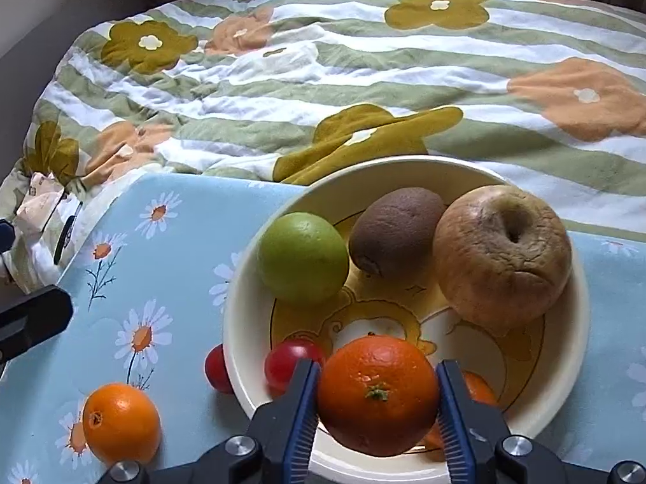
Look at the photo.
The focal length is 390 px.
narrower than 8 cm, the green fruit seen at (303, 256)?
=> yes
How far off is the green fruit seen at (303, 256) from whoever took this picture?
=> about 20.5 cm
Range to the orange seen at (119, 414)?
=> about 18.7 cm
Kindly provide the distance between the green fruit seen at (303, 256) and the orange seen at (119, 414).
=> about 15.0 cm
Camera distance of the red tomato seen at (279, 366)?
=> about 19.6 cm
